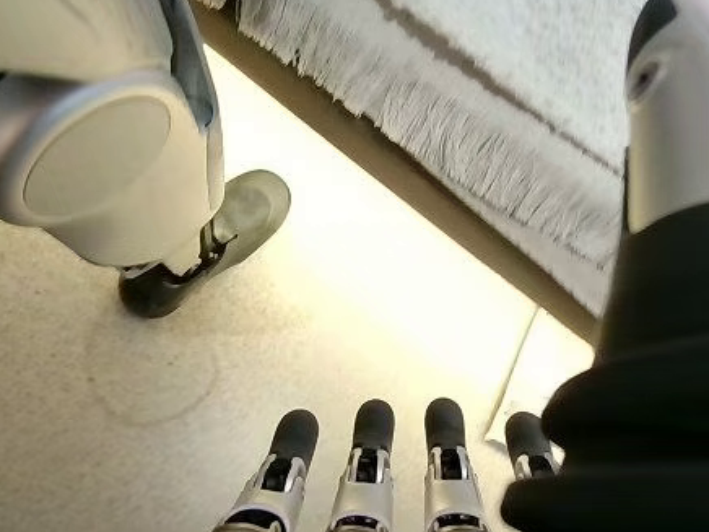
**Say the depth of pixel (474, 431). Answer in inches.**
20.5 in

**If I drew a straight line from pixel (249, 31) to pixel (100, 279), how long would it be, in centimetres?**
25.1 cm

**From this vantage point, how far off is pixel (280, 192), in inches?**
19.7 in

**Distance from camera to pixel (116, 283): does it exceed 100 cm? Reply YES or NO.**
NO

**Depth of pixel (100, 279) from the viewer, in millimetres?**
462 mm

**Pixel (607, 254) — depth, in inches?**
13.1 in

